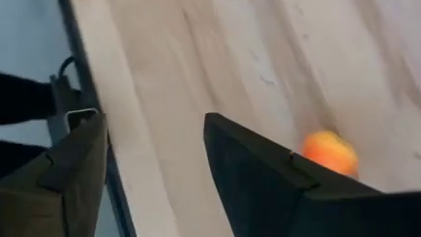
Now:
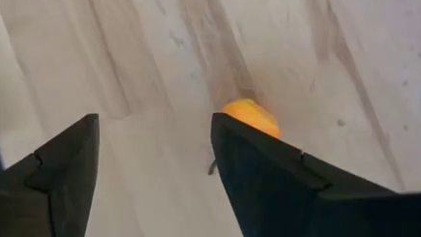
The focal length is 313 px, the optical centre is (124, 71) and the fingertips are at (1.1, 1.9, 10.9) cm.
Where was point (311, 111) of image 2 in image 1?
[388, 144]
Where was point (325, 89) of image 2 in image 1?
[402, 126]
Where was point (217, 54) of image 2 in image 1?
[301, 94]
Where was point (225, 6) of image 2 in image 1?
[308, 56]
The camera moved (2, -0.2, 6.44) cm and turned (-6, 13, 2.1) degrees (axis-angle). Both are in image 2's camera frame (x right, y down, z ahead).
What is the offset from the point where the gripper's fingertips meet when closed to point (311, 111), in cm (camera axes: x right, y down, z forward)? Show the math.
Same point in image 1: (388, 144)
Lens distortion: small, but the shift is too small to rely on once the turn is undone
Depth ≈ 15.6 cm
Right of the camera = (x − centre x) × depth ÷ focal length = (311 − 124) × 15.6 ÷ 313 = 9.3 cm
Down from the camera = (y − centre y) × depth ÷ focal length = (111 − 71) × 15.6 ÷ 313 = 2.0 cm
Offset = (right, down, depth) − fingertips = (9.3, 2.0, 15.6) − (1.1, 1.9, 10.9) = (8.2, 0.1, 4.7) cm
Would closing now pinch that exact spot? no
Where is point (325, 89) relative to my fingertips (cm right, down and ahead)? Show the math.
Same point in image 1: (402, 126)
Lens distortion: small
Corrected for the turn = (402, 126) rotated by (6, -13, -2.1) degrees = (294, 80)
Shift in x = 294 − 325 = -31 px
Pixels from centre = 294 − 124 = 170 px
Depth = (focal length × move right − pixels from centre × move ahead) ÷ shift = (313 × 2 − 170 × 6.44) ÷ (-31) = (626 − 1094.8) ÷ (-31) = -468.8 ÷ (-31) = 15.1 cm
Right of the camera ≈ 9.9 cm
Down from the camera ≈ 0.9 cm
Offset = (right, down, depth) − fingertips = (9.9, 0.9, 15.1) − (1.1, 1.9, 10.9) = (8.8, -1.0, 4.2) cm
Would closing now pinch that exact spot? no
